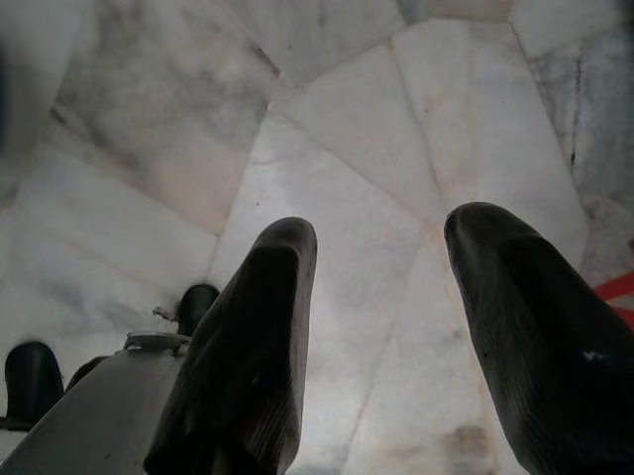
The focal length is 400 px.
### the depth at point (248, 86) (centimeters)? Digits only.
65.6

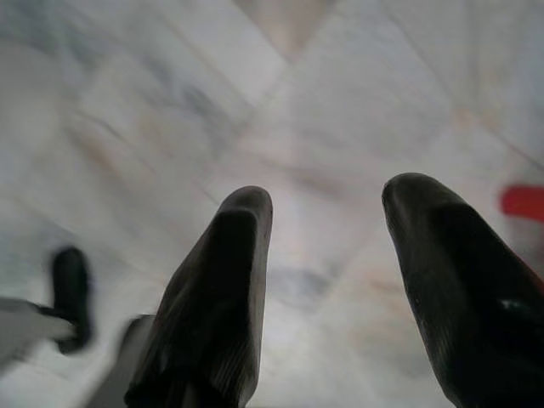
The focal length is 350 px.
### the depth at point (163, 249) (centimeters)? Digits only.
64.0

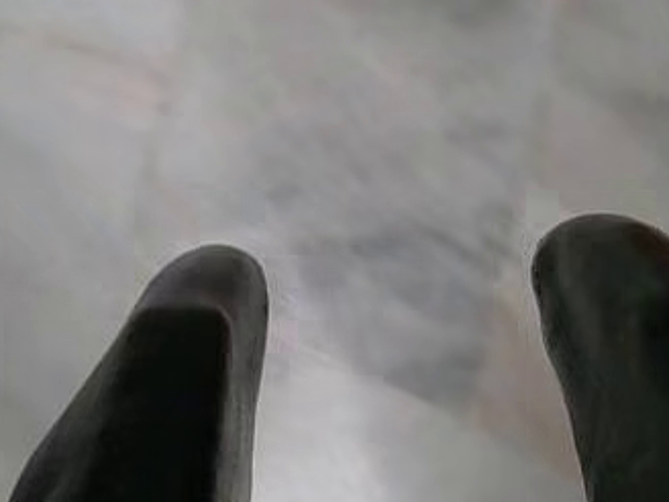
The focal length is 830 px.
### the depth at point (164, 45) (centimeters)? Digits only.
69.7

